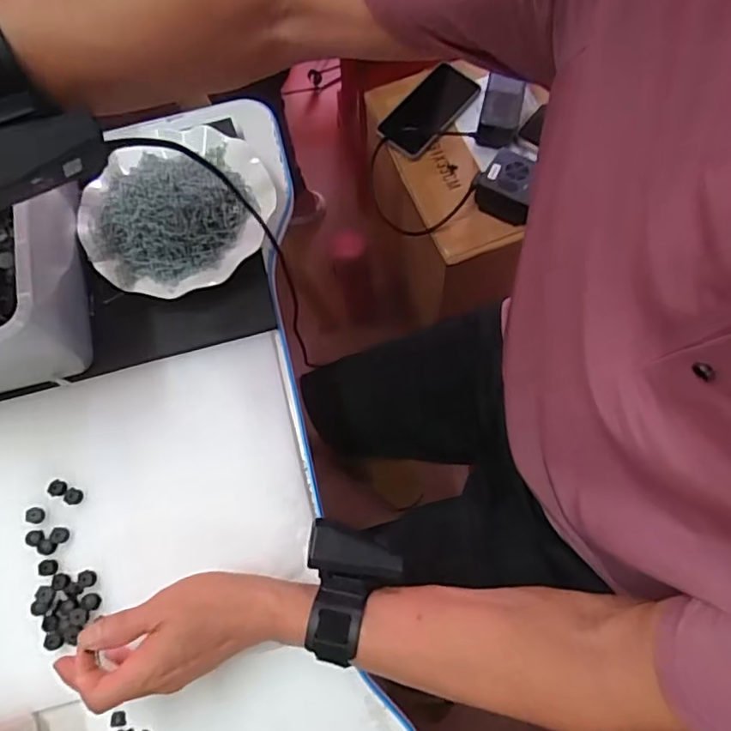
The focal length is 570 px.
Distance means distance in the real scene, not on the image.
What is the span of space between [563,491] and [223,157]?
0.45m

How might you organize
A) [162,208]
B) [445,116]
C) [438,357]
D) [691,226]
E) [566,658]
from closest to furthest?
[691,226] < [566,658] < [162,208] < [438,357] < [445,116]

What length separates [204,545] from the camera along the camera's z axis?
19.34 inches

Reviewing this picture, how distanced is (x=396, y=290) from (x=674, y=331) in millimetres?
980

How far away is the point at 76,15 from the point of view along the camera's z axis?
0.30 metres

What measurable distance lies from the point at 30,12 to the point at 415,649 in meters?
0.43

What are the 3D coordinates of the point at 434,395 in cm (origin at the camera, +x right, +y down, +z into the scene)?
(7.8, 3.5, 64.8)

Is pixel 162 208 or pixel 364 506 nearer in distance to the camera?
pixel 162 208

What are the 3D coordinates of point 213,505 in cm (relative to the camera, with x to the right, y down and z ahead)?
(-13.4, 12.3, 50.3)

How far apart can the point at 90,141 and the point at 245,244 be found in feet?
0.74

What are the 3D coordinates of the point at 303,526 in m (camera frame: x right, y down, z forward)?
(-0.052, 0.135, 0.480)

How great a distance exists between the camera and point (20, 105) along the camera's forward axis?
0.999 ft

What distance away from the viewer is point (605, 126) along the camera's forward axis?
0.28 metres

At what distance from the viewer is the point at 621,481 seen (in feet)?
1.18

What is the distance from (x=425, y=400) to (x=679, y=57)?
0.45 m

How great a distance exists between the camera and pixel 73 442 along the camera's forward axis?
51.6cm

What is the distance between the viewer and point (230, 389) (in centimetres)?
53.1

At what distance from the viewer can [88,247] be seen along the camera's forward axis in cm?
54.9

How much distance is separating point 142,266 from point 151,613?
0.30 m

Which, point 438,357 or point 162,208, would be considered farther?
point 438,357

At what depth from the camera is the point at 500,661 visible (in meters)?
0.35

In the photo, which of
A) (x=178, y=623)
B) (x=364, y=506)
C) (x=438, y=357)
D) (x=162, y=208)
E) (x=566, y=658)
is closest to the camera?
(x=566, y=658)
